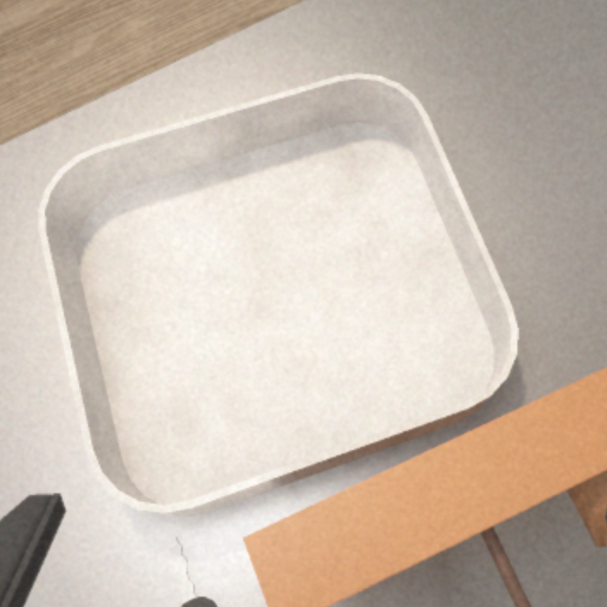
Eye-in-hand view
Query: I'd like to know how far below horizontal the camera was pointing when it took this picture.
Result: 73°
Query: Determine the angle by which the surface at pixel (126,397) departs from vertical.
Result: 90°
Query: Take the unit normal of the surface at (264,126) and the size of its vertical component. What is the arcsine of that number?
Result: 0°
